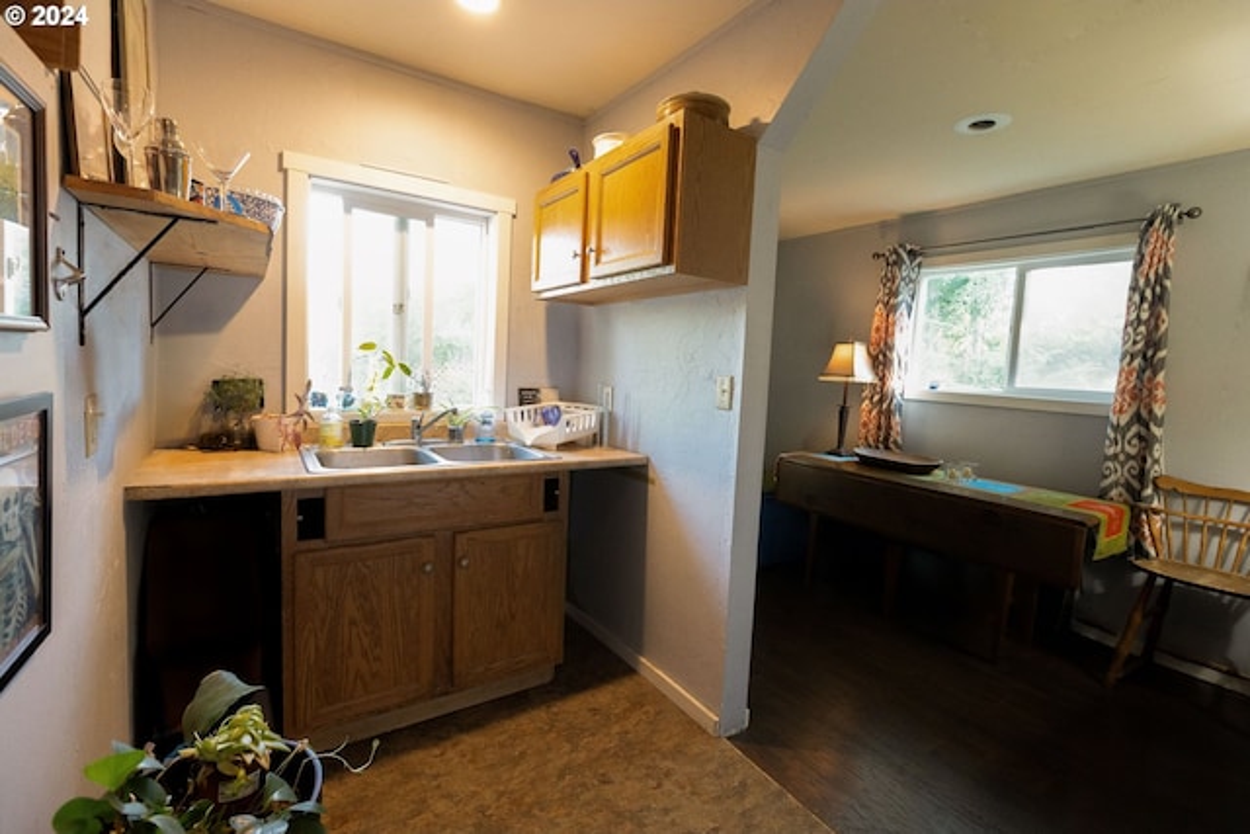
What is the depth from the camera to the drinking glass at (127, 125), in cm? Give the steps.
Edge pixels: (119, 77), (144, 185)
Actual span parallel to the image plane ≈ 22.0 cm
Span in the image = √((144 − 119)² + (185 − 77)²) = 111 px
Focal length ≈ 570 px
Distance from the camera = focal length × actual span ÷ span in the image = 570 × 22.0 ÷ 111 = 113.0 cm
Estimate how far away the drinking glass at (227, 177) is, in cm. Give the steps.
Edge pixels: (197, 144), (231, 210)
Actual span parallel to the image plane ≈ 26.1 cm
Span in the image = √((231 − 197)² + (210 − 144)²) = 74 px
Distance from the camera = focal length × actual span ÷ span in the image = 570 × 26.1 ÷ 74 = 201.0 cm
